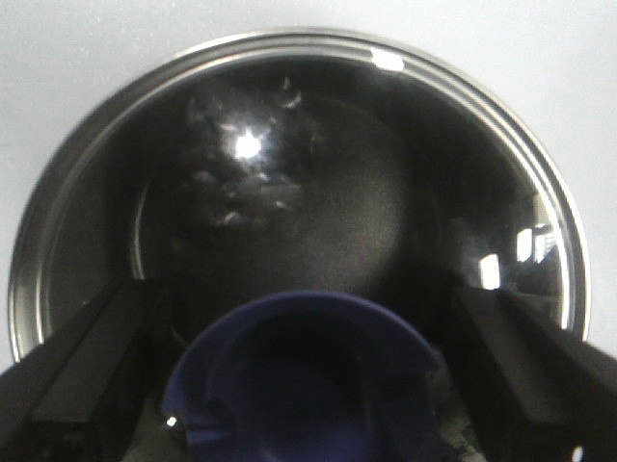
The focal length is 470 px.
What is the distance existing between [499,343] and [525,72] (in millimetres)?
174

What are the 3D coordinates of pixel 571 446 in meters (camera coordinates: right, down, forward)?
(0.040, 0.036, 0.072)

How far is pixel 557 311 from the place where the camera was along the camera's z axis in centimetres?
14.6

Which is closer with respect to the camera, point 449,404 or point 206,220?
point 449,404

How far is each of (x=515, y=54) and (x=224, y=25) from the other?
134 millimetres

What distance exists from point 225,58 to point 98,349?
81 mm

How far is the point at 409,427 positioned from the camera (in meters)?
0.09

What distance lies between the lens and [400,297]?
0.21 meters

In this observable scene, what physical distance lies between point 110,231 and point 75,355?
0.386 feet

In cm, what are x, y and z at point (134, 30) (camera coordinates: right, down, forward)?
(-7.6, -7.8, 20.8)

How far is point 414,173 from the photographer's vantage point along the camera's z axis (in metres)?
0.22

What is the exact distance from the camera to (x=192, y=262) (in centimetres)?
22.4

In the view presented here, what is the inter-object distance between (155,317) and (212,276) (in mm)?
128

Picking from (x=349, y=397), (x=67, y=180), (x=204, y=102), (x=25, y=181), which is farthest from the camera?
(x=25, y=181)

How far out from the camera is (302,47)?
130 mm

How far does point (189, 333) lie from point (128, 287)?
0.427 ft

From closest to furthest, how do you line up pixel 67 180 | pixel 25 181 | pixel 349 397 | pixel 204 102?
pixel 349 397 < pixel 67 180 < pixel 204 102 < pixel 25 181

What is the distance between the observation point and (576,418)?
0.07m

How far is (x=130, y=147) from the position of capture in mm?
175

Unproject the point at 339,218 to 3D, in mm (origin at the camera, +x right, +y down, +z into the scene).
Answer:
(14, 4, 217)

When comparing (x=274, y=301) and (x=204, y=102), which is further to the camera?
(x=204, y=102)

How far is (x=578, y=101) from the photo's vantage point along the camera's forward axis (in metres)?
0.23

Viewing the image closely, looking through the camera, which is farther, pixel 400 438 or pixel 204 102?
pixel 204 102
